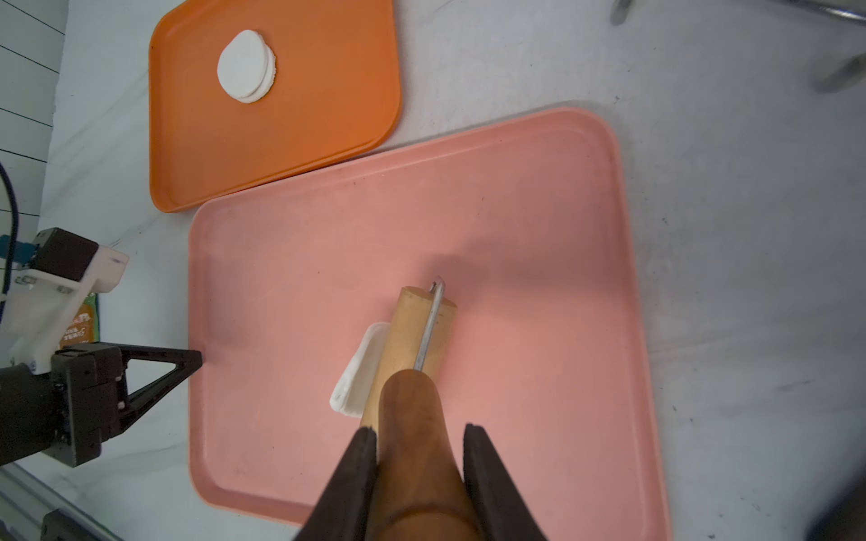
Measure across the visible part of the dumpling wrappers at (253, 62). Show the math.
Real size ≈ 6.1 cm
Opposite edges: (225, 91), (269, 47)
Size in pixels = √((269 − 225)² + (91 − 47)²) = 62 px
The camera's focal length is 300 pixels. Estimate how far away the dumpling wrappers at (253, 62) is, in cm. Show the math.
Distance from the camera = focal length × real size / size in pixels = 300 × 6.1 / 62 = 29.5 cm
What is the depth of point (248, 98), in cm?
29.9
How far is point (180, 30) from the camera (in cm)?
35.1
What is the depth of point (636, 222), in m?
0.187
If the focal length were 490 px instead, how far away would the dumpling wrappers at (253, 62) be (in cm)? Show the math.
Distance from the camera = focal length × real size / size in pixels = 490 × 6.1 / 62 = 48.2 cm
